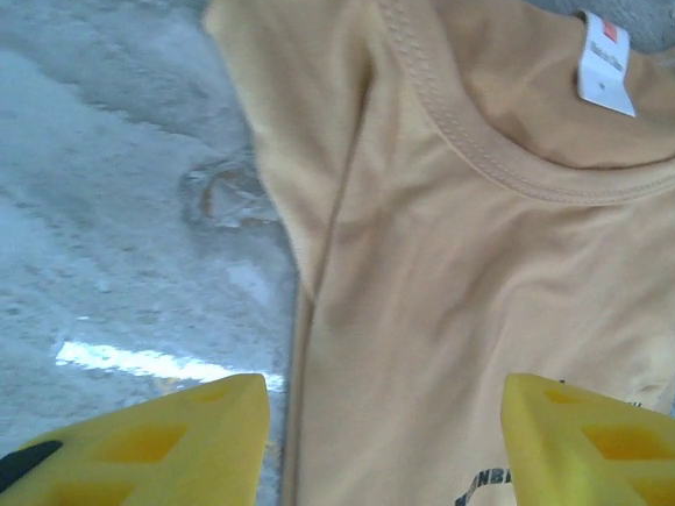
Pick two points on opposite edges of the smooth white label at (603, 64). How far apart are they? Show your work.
Real size ≈ 2.9 cm
Endpoints: (599, 17), (607, 107)
Size in pixels = √((607 - 599)² + (107 - 17)²) = 90 px
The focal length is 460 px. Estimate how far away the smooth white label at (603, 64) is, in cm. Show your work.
Depth = focal length × real size / size in pixels = 460 × 2.9 / 90 = 14.8 cm
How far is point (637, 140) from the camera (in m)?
0.160
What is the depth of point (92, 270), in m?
0.122
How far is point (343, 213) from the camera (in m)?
0.137
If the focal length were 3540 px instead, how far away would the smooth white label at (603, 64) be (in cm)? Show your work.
Depth = focal length × real size / size in pixels = 3540 × 2.9 / 90 = 114.1 cm
